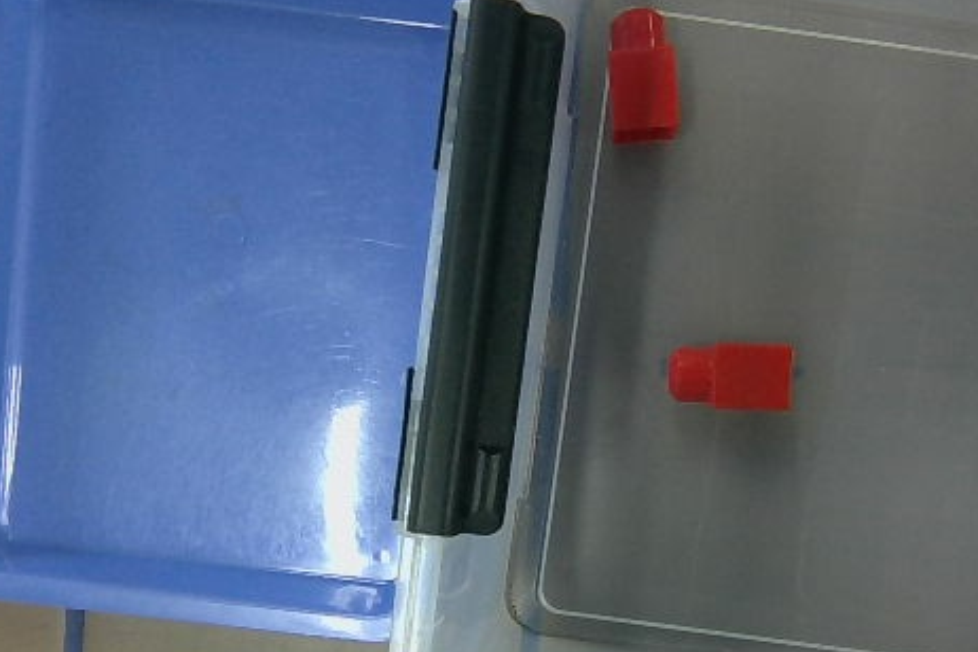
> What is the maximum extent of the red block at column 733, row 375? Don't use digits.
Six centimetres
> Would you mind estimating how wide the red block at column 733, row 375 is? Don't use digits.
Three centimetres
